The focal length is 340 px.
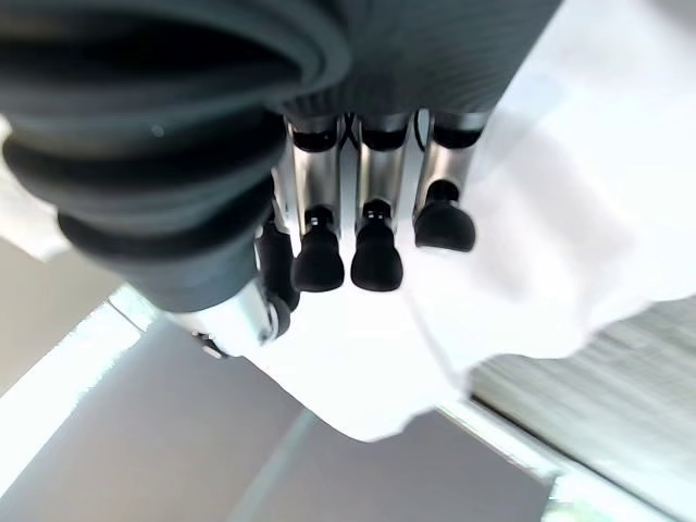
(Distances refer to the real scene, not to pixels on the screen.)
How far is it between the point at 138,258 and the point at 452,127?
0.09 m

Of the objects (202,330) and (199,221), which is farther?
(202,330)

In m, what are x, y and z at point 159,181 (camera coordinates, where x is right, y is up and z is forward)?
(-0.027, 0.015, 0.053)

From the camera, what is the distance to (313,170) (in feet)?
0.39

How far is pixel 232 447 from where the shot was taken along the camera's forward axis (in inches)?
33.50

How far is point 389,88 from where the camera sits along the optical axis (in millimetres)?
73

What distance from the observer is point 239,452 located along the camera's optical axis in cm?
84.7

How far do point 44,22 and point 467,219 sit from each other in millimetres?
108

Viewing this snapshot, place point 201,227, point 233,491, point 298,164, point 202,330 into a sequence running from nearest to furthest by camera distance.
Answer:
point 201,227
point 202,330
point 298,164
point 233,491

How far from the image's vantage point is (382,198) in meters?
0.13

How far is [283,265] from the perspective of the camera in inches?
5.79

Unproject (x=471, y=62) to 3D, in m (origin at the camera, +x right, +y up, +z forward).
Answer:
(0.027, 0.042, 0.067)

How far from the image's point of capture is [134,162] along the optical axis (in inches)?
2.07

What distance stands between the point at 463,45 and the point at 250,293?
0.07 m

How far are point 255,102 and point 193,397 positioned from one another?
0.96m

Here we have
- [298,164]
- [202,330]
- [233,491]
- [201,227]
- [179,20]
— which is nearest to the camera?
[179,20]

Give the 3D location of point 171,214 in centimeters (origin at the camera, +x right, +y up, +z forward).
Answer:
(-2.7, 1.1, 5.8)

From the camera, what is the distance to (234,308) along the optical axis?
8.9 centimetres

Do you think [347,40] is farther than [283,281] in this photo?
No

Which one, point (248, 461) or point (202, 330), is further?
point (248, 461)

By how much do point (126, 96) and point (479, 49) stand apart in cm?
6.0

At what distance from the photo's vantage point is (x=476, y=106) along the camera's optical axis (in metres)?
0.08
